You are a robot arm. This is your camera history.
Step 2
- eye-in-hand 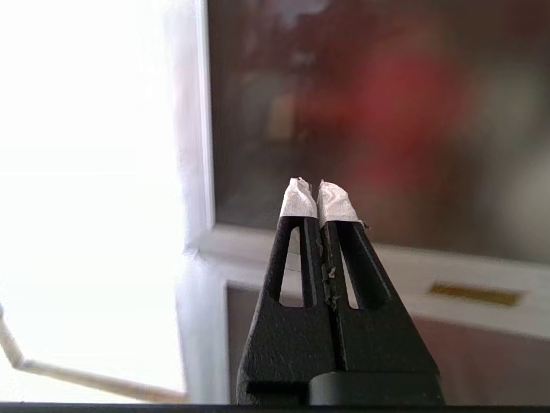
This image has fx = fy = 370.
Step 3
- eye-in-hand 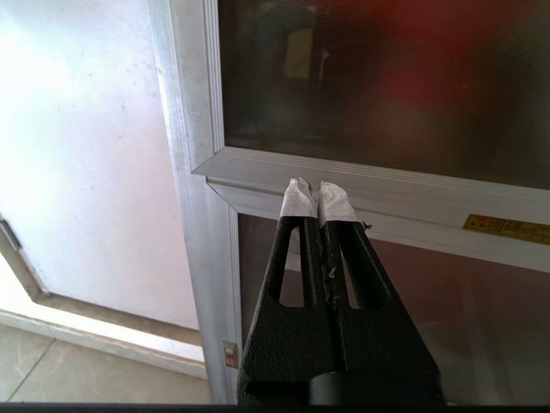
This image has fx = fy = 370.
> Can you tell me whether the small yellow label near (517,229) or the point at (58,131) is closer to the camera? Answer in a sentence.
Pretty sure it's the small yellow label near (517,229).
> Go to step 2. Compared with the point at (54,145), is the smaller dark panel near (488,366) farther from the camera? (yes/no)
No
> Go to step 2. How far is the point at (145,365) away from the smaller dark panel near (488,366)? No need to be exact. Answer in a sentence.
I'd say 83 centimetres.
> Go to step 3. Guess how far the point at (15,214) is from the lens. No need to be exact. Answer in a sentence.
The point at (15,214) sits about 89 centimetres away.
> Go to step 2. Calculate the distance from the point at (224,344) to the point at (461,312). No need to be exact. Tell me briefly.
approx 29 centimetres
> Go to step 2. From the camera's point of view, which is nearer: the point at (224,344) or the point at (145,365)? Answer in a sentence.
The point at (224,344) is the nearer one.
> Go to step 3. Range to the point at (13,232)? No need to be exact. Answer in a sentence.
It's about 94 centimetres away.
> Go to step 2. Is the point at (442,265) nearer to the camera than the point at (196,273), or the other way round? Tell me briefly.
The point at (442,265), it seems.
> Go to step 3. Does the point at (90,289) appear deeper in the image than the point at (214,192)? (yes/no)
Yes
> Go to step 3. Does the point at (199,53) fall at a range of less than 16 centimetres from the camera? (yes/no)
No
